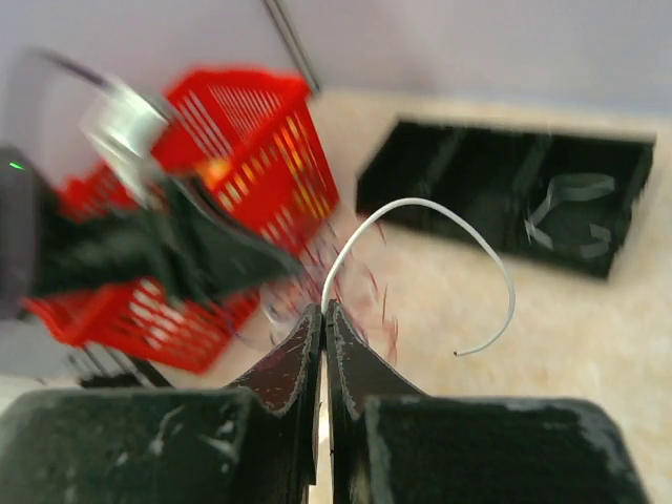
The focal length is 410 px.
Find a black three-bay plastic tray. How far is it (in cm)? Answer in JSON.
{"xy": [490, 175], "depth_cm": 64.4}
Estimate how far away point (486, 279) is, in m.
0.55
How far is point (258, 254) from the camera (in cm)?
32.0
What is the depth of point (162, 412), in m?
0.03
